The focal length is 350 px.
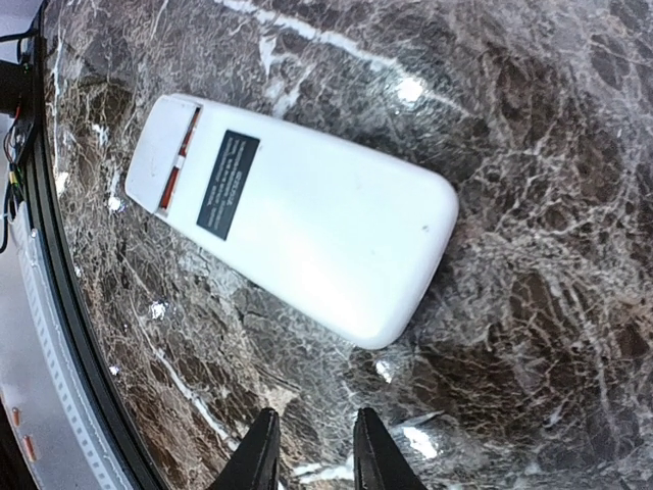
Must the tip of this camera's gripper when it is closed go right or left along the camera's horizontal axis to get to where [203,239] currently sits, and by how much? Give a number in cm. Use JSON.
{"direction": "left", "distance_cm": 4.2}

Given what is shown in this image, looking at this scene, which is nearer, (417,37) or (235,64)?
(417,37)

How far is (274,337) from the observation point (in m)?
0.13

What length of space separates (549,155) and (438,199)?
1.60 inches

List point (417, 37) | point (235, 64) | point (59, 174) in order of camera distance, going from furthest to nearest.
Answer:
point (59, 174) → point (235, 64) → point (417, 37)

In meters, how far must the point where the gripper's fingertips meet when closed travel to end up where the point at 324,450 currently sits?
0.04

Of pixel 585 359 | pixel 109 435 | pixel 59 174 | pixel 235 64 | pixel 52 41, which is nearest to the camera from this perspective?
pixel 585 359

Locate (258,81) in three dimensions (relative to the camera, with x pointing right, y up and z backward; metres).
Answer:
(-0.024, 0.069, -0.134)

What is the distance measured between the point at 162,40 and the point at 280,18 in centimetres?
8.7

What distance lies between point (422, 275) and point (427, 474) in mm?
77

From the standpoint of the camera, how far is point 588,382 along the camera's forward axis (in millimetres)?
80

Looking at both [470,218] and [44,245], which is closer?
[470,218]

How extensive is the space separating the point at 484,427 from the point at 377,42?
13.8 centimetres

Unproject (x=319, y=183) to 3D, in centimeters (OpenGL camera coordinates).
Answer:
(0.1, 1.8, -10.1)

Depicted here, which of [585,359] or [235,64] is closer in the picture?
[585,359]

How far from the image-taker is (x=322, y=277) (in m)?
0.10

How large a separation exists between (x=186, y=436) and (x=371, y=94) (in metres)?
0.18

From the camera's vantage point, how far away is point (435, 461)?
4.03 inches

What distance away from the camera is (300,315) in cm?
12.6

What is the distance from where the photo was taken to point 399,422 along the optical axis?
10.9cm

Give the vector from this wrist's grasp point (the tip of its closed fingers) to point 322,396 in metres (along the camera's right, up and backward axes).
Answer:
(0.002, -0.004, -0.029)

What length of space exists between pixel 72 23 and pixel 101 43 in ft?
0.37

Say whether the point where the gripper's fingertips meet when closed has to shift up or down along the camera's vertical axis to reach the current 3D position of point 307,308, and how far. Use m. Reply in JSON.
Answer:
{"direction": "up", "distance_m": 0.033}

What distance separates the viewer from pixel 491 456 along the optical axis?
9.3cm

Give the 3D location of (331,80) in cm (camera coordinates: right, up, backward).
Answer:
(0.5, 6.1, -11.9)

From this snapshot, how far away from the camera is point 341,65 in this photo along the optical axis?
117 millimetres

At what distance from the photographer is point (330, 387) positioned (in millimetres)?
121
